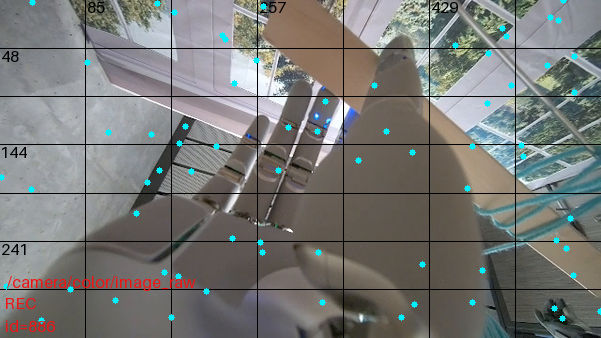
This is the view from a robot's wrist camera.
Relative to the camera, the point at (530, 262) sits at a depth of 151 centimeters.
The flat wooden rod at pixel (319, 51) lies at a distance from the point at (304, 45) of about 1 centimeter.
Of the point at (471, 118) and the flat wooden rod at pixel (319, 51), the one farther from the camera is the point at (471, 118).
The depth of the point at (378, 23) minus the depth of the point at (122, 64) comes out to -18 centimeters.
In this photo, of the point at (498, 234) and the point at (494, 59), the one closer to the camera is the point at (494, 59).
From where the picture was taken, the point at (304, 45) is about 12 centimeters away.
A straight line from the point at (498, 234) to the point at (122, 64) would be 249 centimeters long.
